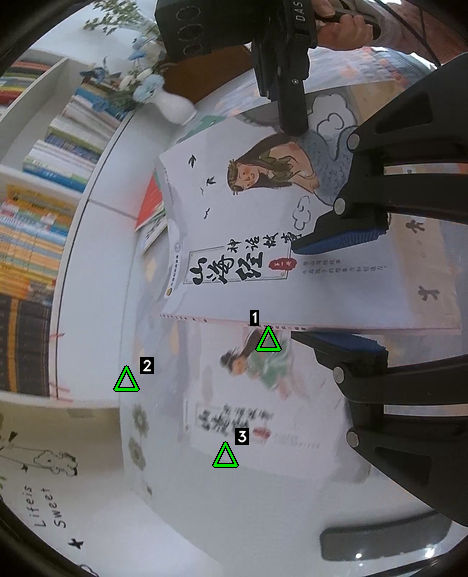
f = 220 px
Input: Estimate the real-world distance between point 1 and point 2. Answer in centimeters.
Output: 41.4
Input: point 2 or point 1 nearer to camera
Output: point 1
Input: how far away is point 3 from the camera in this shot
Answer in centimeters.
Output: 19.1
